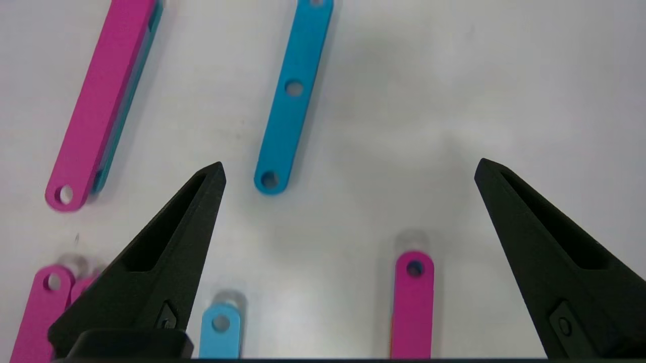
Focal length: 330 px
Question: What's the distance to the short blue strip near (292, 96) from the camera position (cm)?
Answer: 17 centimeters

Question: What's the distance to pixel (428, 293) from the camera position (cm)?
Answer: 17 centimeters

Question: What's the distance to pixel (311, 285) from the camera position (cm)?
Answer: 18 centimeters

Question: What's the distance to pixel (244, 33) from the camera position (cm)?
Answer: 18 centimeters

Question: What's the distance to pixel (329, 212) from the camera position (cm)?
Answer: 18 centimeters

Question: What's the distance to pixel (486, 228) from the camera position (cm)?
Answer: 18 centimeters

Question: Need depth of pixel (614, 248) from the camera. Report lengths in cm.
Answer: 18 centimeters

Question: If I'm looking through this camera, how far away is pixel (14, 178) (cm)?
Answer: 18 centimeters

